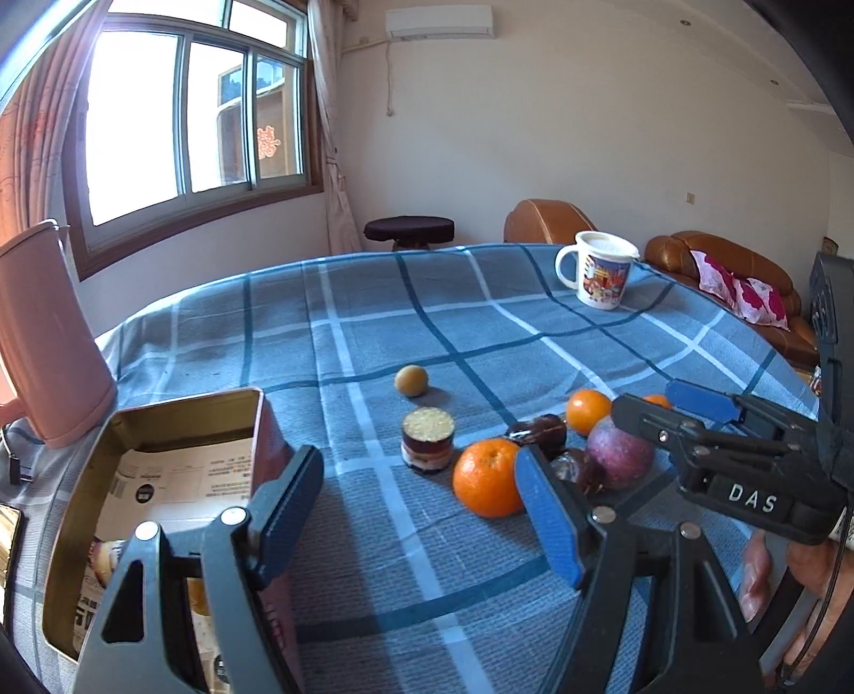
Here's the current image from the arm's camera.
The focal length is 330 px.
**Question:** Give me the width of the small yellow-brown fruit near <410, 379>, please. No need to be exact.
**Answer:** 27 millimeters

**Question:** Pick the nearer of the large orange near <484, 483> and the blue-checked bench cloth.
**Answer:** the blue-checked bench cloth

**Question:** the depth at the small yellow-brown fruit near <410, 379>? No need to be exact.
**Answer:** 264 millimeters

